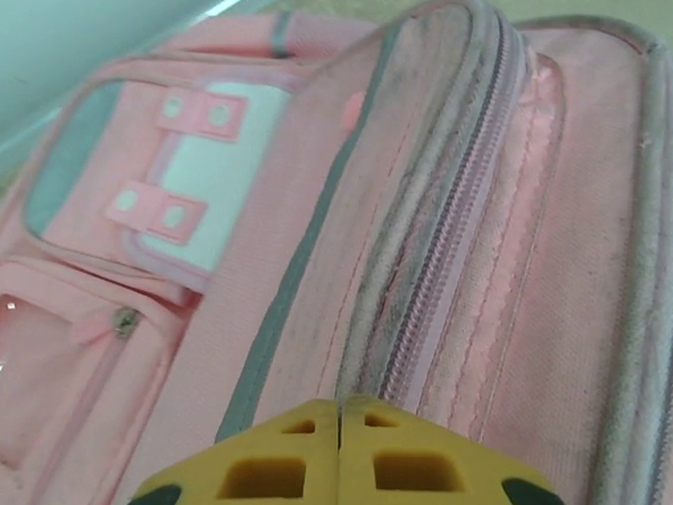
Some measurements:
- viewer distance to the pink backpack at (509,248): 5.2 inches
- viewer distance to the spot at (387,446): 2.9 inches
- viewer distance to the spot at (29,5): 16.0 inches
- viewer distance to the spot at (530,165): 5.5 inches
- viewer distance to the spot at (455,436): 3.0 inches
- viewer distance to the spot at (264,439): 3.0 inches
